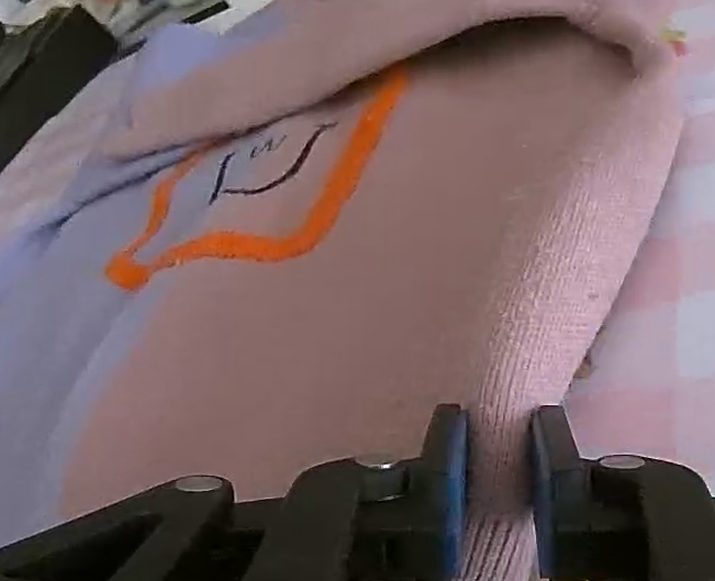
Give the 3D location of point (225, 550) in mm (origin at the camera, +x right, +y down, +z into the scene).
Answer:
(-15, 28, 85)

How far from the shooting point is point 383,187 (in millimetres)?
282

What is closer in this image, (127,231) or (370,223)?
(370,223)

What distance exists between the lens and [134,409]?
253 millimetres

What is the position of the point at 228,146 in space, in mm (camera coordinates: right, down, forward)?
(-62, -68, 387)

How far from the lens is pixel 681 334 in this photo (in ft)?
0.585

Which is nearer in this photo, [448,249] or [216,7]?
[448,249]

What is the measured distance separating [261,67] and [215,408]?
0.234 meters

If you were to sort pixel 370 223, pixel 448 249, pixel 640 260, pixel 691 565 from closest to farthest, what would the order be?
pixel 691 565 < pixel 640 260 < pixel 448 249 < pixel 370 223

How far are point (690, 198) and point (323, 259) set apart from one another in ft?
0.387

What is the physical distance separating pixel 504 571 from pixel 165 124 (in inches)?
14.08

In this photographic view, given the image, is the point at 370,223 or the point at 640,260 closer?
the point at 640,260

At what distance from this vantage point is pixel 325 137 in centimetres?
33.5

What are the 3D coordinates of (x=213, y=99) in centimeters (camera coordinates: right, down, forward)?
(-7.6, -9.7, 41.5)

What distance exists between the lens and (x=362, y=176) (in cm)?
29.5

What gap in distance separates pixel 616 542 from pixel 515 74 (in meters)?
0.237

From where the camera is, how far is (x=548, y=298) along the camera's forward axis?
0.531ft

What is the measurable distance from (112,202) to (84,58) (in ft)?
1.369

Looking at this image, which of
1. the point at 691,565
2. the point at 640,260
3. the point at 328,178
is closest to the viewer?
the point at 691,565

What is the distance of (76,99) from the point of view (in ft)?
2.432

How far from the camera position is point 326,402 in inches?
7.87

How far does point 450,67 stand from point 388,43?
0.037 m

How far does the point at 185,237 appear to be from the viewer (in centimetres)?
33.6
